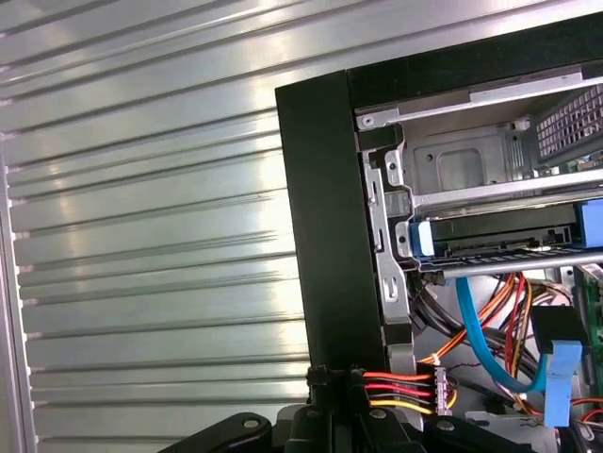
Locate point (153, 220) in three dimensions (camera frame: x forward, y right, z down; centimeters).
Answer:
(39.2, -15.6, -1.1)

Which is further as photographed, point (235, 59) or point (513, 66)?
point (235, 59)

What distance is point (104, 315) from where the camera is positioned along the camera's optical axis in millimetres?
406

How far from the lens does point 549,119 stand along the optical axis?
0.862ft

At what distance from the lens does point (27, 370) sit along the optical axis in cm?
42.8

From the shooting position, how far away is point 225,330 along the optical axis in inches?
14.76

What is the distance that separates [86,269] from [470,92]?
413 mm

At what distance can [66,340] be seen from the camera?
41.8cm

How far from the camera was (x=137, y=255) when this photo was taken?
0.40m

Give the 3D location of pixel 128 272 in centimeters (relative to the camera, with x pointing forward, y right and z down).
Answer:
(40.0, -18.6, 4.4)

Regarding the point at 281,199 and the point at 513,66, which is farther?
the point at 281,199

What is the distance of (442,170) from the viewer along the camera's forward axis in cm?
32.0

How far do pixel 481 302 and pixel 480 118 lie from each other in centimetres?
14.9

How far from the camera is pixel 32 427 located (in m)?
0.42

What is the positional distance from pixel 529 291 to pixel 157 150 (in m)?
0.36

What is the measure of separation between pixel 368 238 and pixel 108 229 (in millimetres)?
336

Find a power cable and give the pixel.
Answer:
(400, 389)

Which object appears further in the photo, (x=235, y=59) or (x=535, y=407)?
(x=235, y=59)

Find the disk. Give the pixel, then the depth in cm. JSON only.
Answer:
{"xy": [499, 234], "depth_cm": 17.5}
